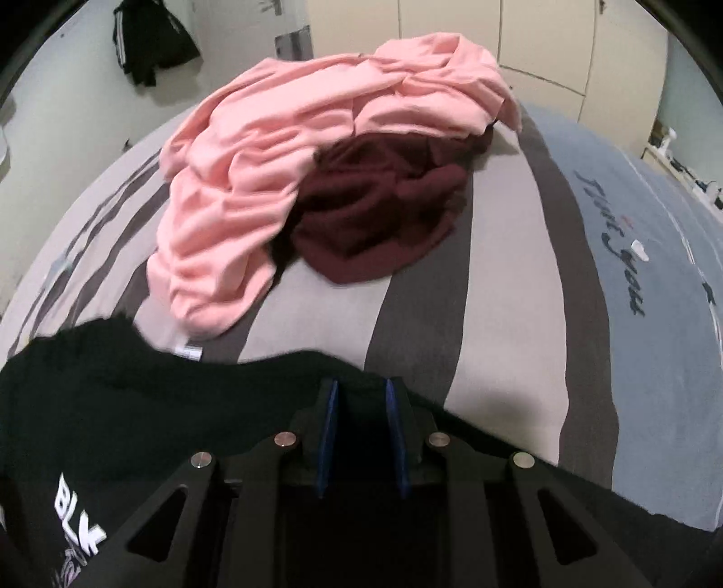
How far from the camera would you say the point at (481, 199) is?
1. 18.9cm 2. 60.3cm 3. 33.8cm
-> 1.
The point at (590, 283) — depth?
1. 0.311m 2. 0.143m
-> 2.
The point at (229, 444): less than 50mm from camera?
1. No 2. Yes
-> 1.
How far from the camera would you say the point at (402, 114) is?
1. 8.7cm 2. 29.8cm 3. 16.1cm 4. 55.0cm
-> 3.
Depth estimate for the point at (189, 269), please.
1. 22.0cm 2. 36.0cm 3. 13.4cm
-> 3.
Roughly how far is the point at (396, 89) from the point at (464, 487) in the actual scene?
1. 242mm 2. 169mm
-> 1.
